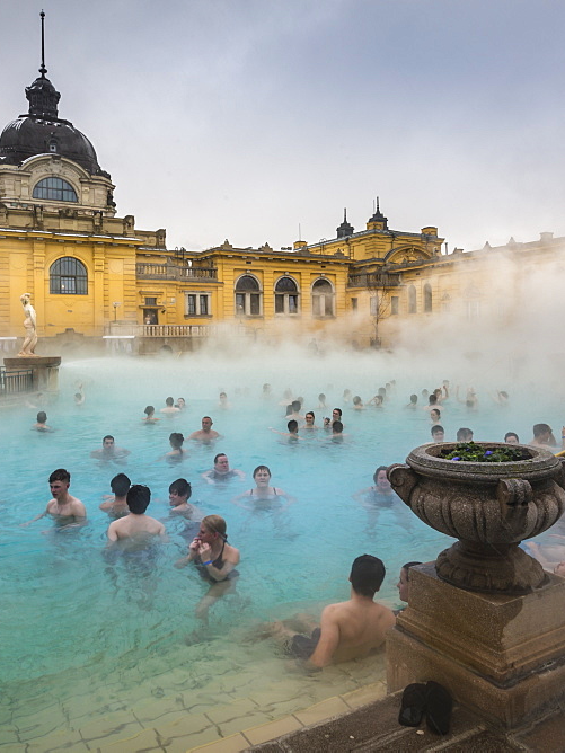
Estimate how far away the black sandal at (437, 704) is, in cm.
248.6
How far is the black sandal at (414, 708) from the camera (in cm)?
253.1
